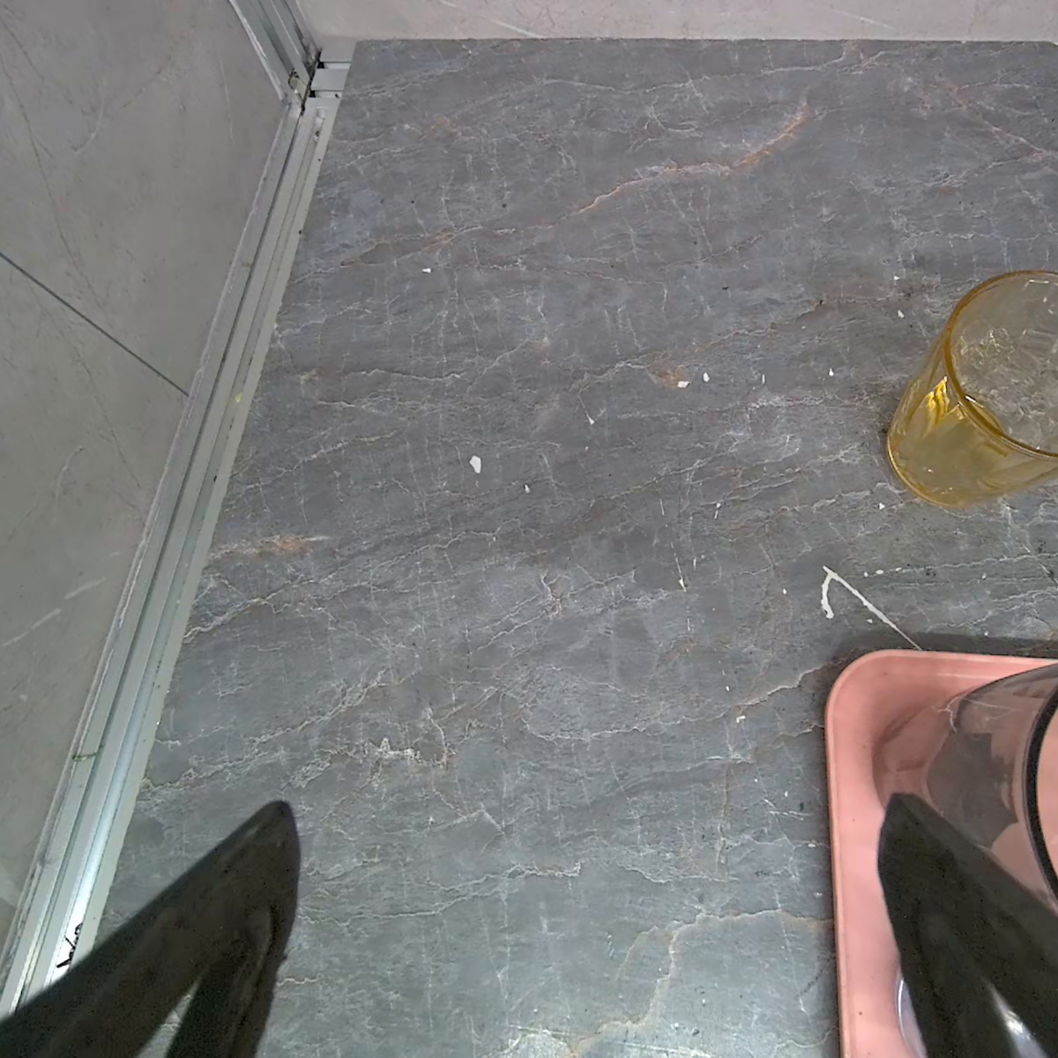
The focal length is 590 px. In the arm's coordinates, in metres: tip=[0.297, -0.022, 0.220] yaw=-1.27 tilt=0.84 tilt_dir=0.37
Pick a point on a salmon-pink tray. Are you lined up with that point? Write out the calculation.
Salmon-pink tray: at (894, 681)
Spot straight below the gripper: (619, 785)
Gap right in the image ≈ 0.136 m
Gap up in the image ≈ 0.043 m
Image right, in the arm's axes = (cos(yaw), sin(yaw)) = (cos(-1.27), sin(-1.27)) = (0.296, -0.955)
Image up, in the arm's axes = (-sin(yaw), cos(yaw)) = (0.955, 0.296)
Move = gap right × image right + gap up × image up = 0.136 × (0.296, -0.955) + 0.043 × (0.955, 0.296) = (0.081, -0.117) m
Target = tip + move = (0.297, -0.022) + (0.081, -0.117) = (0.378, -0.139) m
Length of the move = √(0.081² + (-0.117)²) = 0.142 m
Lined up (within 0.02 m)? 0.142 ≥ 0.02, so no
